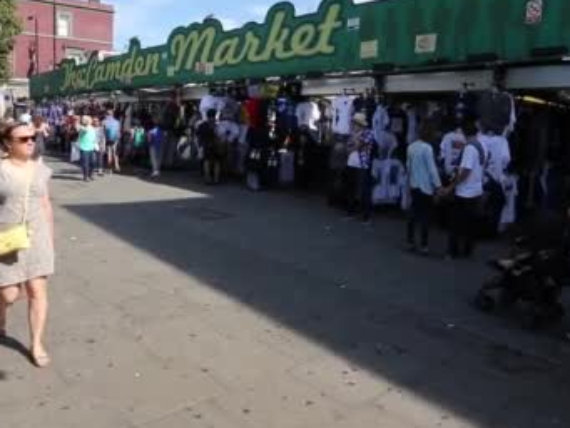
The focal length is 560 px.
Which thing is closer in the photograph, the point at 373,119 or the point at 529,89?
the point at 529,89

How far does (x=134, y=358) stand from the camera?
4.08 metres

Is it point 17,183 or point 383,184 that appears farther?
point 383,184

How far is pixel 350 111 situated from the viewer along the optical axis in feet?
33.5

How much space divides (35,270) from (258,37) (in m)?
9.49

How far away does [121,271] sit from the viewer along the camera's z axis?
618 cm

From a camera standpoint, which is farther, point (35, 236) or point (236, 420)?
point (35, 236)

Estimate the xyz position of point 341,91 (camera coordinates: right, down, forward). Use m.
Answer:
(1.09, -2.36, 10.71)

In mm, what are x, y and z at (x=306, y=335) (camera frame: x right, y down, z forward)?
(175, 959, 4541)

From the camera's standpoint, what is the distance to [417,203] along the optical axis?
23.5 ft

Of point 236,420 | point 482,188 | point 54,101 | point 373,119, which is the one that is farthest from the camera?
point 54,101

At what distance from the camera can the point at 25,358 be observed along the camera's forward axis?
4037 mm

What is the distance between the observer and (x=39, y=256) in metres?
3.89

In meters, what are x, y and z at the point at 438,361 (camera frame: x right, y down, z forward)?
(1.11, 1.06, 4.12)

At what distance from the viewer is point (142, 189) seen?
12166mm

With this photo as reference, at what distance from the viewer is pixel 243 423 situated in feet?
10.7

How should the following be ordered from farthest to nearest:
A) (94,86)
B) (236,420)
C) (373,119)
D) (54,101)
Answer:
(54,101) > (94,86) > (373,119) > (236,420)

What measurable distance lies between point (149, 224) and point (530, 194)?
5.85 m

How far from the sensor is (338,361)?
13.4 feet

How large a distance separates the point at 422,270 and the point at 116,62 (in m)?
15.6

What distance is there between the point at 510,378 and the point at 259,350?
5.79ft

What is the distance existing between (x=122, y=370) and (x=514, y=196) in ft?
21.2

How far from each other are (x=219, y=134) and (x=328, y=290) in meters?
8.03
